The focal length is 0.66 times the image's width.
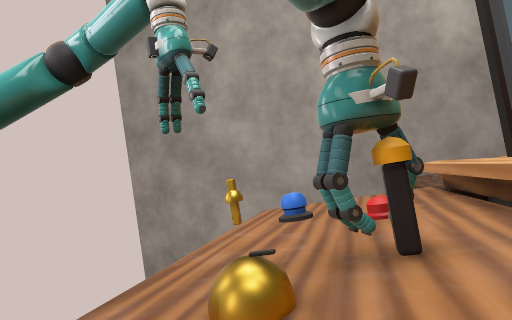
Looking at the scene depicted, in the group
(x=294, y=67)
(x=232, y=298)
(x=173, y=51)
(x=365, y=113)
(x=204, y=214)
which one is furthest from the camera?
(x=204, y=214)

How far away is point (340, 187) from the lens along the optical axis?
1.045 feet

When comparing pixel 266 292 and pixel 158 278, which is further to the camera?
pixel 158 278

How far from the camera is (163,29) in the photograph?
0.550 m

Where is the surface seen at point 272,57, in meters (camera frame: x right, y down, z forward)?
(0.082, -0.509, 1.687)

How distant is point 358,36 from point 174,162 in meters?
1.582

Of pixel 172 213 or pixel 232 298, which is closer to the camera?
pixel 232 298

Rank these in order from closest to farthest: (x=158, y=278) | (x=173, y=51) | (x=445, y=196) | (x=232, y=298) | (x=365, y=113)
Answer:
(x=232, y=298)
(x=365, y=113)
(x=158, y=278)
(x=173, y=51)
(x=445, y=196)

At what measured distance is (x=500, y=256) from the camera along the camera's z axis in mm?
280

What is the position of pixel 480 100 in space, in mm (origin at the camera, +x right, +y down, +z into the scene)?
(963, -255, 1457)

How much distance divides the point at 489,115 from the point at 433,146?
0.832 ft

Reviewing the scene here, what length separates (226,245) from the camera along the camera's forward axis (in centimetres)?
53.5

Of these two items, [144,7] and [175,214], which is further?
[175,214]

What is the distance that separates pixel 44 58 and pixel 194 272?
1.910 ft

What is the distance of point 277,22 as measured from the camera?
1.683 m

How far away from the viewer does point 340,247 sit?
400mm

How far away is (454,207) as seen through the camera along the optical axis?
539 millimetres

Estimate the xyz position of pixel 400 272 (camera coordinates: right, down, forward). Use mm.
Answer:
(120, 93, 281)

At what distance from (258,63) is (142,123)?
0.714m

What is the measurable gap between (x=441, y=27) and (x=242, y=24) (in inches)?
36.30

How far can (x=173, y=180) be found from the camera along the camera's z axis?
5.949 ft

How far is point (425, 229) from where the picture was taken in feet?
1.379

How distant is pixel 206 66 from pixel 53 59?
113.6 cm
